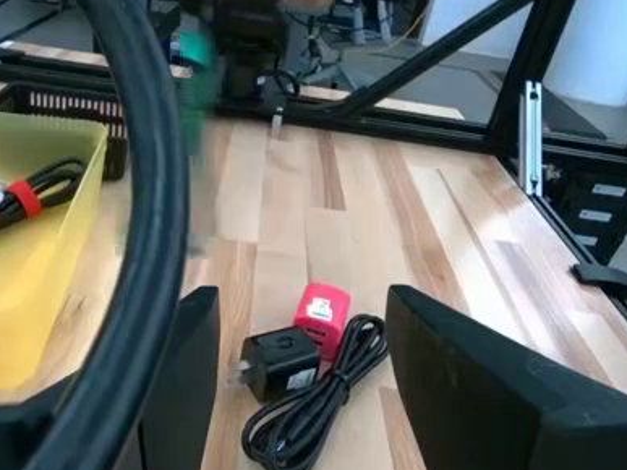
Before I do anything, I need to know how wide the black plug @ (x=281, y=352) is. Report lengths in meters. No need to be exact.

approx. 0.05 meters

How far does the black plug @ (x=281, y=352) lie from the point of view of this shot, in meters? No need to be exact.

approx. 0.31 meters

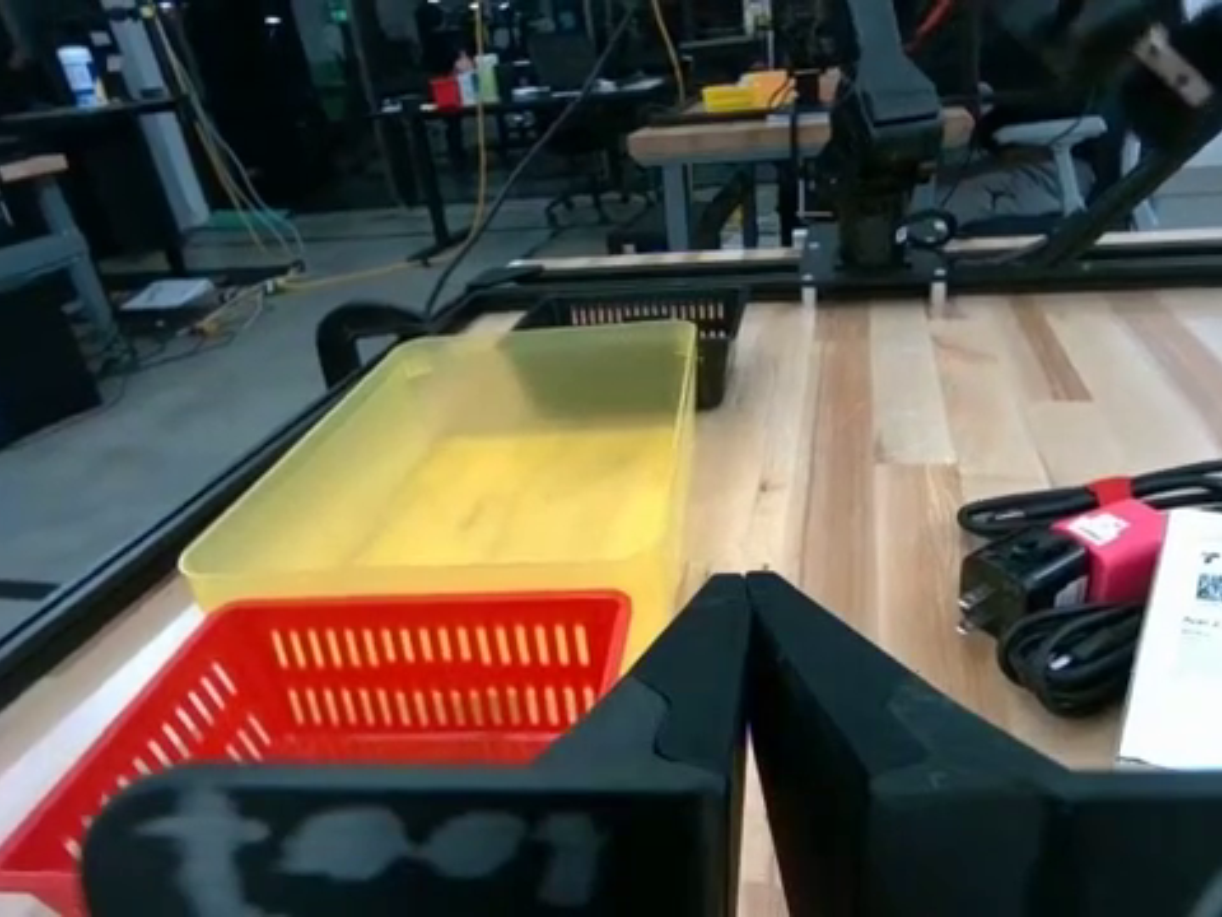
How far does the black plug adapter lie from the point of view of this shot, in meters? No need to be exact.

approx. 0.31 meters

